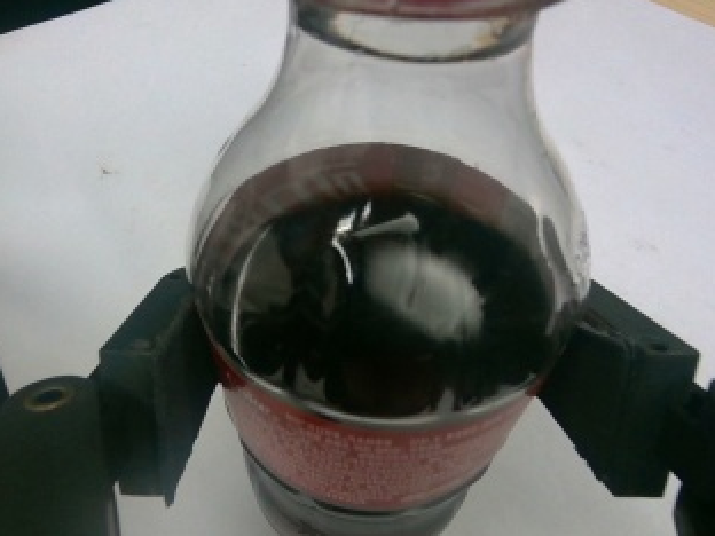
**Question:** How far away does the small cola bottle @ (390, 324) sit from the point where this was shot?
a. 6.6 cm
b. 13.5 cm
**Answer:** a. 6.6 cm

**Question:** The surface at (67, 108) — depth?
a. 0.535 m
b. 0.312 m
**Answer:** b. 0.312 m

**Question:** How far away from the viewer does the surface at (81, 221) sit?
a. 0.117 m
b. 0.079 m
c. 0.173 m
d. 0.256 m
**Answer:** d. 0.256 m

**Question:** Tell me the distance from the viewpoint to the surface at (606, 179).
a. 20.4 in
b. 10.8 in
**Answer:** b. 10.8 in

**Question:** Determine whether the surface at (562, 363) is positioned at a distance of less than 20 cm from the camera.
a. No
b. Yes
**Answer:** b. Yes

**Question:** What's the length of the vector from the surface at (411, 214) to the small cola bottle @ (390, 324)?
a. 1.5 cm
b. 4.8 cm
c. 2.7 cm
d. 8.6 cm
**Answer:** a. 1.5 cm

